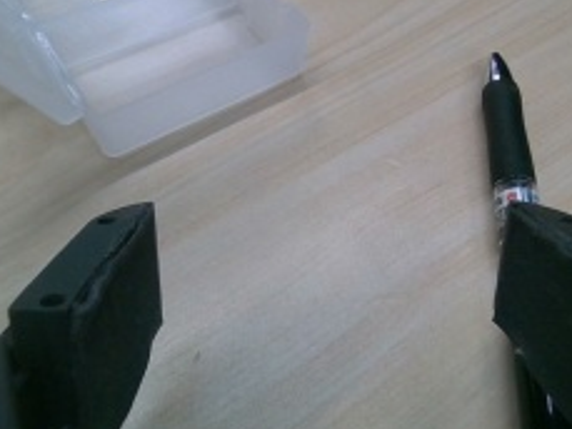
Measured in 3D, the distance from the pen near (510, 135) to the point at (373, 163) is 1.6 inches.
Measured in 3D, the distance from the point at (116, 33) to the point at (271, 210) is 3.4 inches.
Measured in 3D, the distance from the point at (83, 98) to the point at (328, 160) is 3.1 inches.
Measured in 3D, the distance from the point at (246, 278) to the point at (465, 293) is 2.3 inches.
